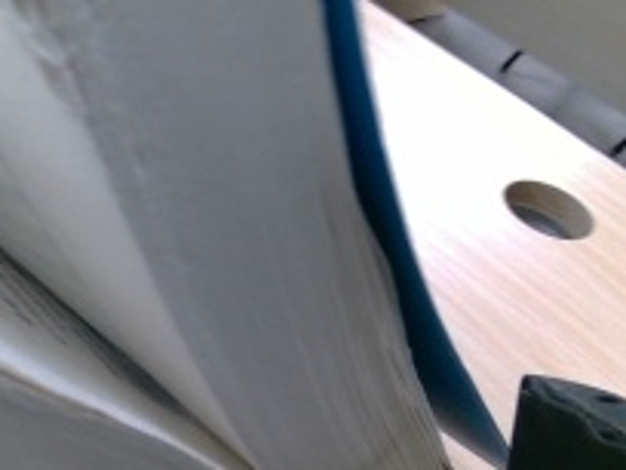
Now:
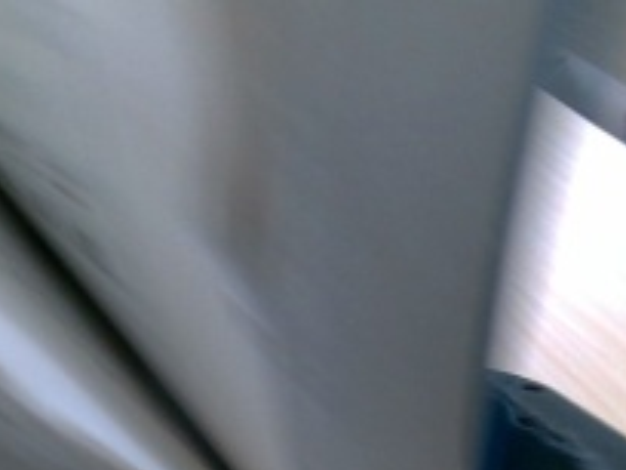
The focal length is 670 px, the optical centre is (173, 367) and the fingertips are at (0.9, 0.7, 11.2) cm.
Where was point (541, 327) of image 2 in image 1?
[422, 256]
